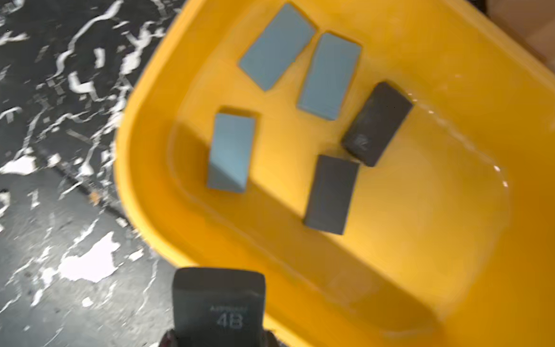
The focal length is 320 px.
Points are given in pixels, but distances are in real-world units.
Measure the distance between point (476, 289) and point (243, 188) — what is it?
0.548 feet

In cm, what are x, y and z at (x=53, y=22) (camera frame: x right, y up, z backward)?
(-13.8, 8.7, -17.4)

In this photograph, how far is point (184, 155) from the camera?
0.193 meters

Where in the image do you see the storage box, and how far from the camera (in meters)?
[543,320], 0.204 meters

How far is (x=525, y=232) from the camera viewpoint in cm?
23.1

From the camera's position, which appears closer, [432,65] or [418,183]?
[432,65]

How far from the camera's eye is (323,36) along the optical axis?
199 mm

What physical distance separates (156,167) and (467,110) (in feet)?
0.600

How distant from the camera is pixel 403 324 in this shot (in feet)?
0.775

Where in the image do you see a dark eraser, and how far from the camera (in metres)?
[219,311], 0.085 metres

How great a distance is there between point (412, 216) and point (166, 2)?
20.5 centimetres

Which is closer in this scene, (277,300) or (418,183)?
(277,300)

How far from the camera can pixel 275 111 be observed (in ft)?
0.671

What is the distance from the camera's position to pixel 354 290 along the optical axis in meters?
0.227

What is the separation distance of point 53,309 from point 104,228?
0.061 meters

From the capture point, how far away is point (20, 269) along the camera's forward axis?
0.183 meters

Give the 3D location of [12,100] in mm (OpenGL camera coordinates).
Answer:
(-166, 42, -173)

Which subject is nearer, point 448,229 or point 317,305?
point 317,305

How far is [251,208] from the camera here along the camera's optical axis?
20.7 centimetres
